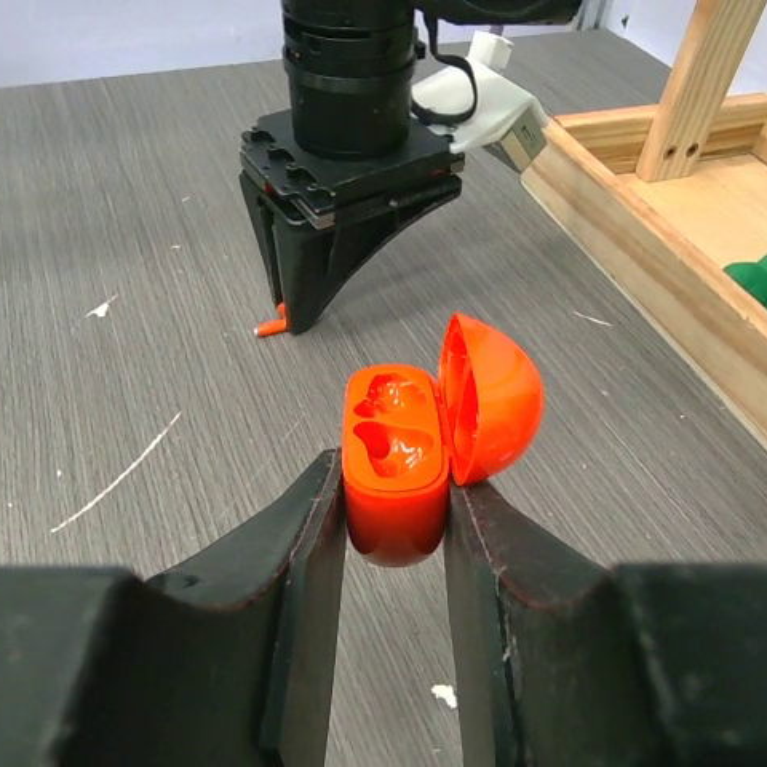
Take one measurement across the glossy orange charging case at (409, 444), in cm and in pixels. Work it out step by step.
Actual size ≈ 4.6 cm
Edges: (346, 513), (507, 338)
Size in pixels = √((507 - 346)² + (513 - 338)²) = 238 px
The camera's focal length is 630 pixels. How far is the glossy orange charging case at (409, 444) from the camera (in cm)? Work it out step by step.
Depth = focal length · actual size / size in pixels = 630 · 4.6 / 238 = 12.2 cm
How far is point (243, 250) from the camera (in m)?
0.406
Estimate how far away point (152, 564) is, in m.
0.261
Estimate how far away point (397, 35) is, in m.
0.251
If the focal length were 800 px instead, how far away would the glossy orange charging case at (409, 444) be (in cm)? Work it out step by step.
Depth = focal length · actual size / size in pixels = 800 · 4.6 / 238 = 15.5 cm
